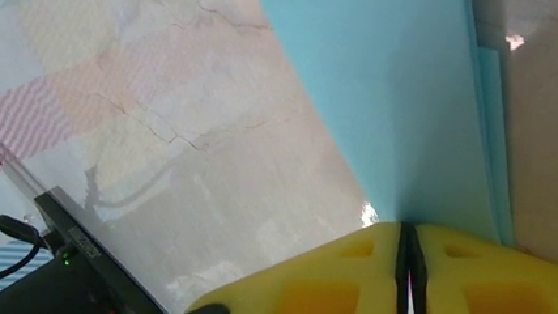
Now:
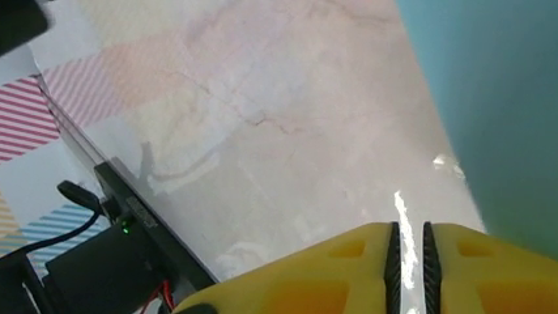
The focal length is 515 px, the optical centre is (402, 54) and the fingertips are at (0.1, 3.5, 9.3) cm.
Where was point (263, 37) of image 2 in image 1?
[162, 51]
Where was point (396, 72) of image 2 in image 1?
[279, 79]
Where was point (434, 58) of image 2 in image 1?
[307, 62]
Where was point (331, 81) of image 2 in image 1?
[226, 92]
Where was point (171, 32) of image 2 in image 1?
[83, 51]
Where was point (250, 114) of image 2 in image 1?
[163, 132]
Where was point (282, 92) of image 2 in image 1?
[187, 106]
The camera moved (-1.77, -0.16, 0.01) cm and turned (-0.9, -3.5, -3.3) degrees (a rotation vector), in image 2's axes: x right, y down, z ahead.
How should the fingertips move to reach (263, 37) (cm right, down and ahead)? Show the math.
In image 1: (162, 51)
Lens distortion: small
Without the rotation = (162, 51) rotated by (0.9, 3.5, 3.3) degrees = (200, 31)
Parallax in x = 200 - 263 = -63 px
Pixels from centre = 200 - 402 = -202 px
Depth = (focal length * move right - pixels from centre * move ahead) / parallax = (515 * (-1.77) - (-202) * 0.01) / (-63) = (-911.55 - (-2.02)) / (-63) = -909.53 / (-63) = 14.4 cm
Right of the camera = (x - centre x) * depth / focal length = (263 - 402) * 14.4 / 515 = -3.9 cm
Down from the camera = (y - centre y) * depth / focal length = (37 - 54) * 14.4 / 515 = -0.5 cm
Offset = (right, down, depth) - fingertips = (-3.9, -0.5, 14.4) - (0.1, 3.5, 9.3) = (-4.0, -4.0, 5.1) cm
Between the fingers? no
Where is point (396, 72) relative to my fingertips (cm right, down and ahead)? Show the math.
In image 1: (279, 79)
Lens distortion: small
Without the rotation = (279, 79) rotated by (0.9, 3.5, 3.3) degrees = (311, 65)
Parallax in x = 311 - 396 = -85 px
Pixels from centre = 311 - 402 = -91 px
Depth = (focal length * move right - pixels from centre * move ahead) / parallax = (515 * (-1.77) - (-91) * 0.01) / (-85) = (-911.55 - (-0.91)) / (-85) = -910.64 / (-85) = 10.7 cm
Right of the camera = (x - centre x) * depth / focal length = (396 - 402) * 10.7 / 515 = -0.1 cm
Down from the camera = (y - centre y) * depth / focal length = (72 - 54) * 10.7 / 515 = 0.4 cm
Offset = (right, down, depth) - fingertips = (-0.1, 0.4, 10.7) - (0.1, 3.5, 9.3) = (-0.2, -3.1, 1.4) cm
Between the fingers? no
